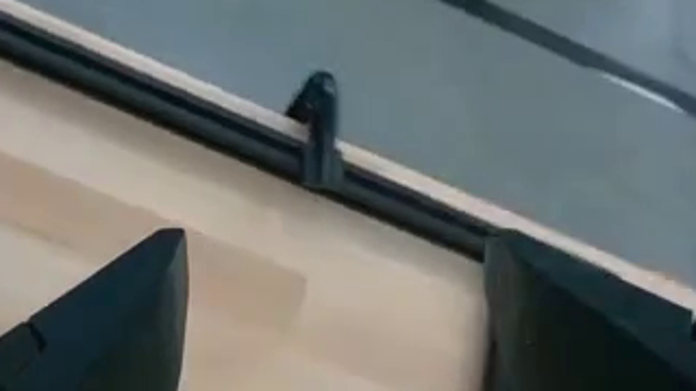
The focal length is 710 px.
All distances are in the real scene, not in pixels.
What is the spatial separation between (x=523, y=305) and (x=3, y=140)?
354 millimetres

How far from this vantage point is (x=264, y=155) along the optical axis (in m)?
0.421

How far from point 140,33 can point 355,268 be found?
1.154 m

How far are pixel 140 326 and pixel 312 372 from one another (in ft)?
1.081

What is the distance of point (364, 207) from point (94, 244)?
0.532 ft

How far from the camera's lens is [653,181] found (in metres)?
1.830

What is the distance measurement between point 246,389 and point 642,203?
5.258 feet

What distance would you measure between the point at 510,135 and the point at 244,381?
55.90 inches

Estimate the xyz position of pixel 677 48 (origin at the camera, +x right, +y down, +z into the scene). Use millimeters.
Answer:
(942, -425, 2088)

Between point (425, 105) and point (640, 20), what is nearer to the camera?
point (425, 105)

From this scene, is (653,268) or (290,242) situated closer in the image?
(290,242)

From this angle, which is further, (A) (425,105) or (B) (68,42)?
(A) (425,105)

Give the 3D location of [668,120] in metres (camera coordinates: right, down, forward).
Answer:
(0.849, -0.203, 1.949)

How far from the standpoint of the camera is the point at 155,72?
422mm

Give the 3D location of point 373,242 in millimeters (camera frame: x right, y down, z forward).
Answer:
(14, 28, 443)

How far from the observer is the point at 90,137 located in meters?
0.397

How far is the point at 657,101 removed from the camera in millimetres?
1959

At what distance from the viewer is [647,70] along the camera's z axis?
2.001 metres

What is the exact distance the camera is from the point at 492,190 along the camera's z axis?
162.1cm

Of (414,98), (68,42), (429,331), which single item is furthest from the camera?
(414,98)

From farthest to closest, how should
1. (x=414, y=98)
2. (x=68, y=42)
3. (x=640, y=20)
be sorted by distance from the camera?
(x=640, y=20) > (x=414, y=98) > (x=68, y=42)

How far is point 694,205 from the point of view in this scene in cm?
185.3

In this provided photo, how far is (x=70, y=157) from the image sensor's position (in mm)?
388
